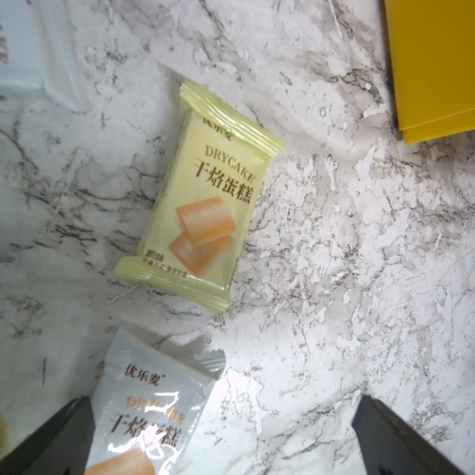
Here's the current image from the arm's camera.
quick one: wrist camera frame, up or down for the fingers to point at the pale yellow cookie packet at x=196, y=198
up
Distance from the jaw tips to the pale yellow cookie packet at x=196, y=198 along the approach axis? [mm]
51 mm
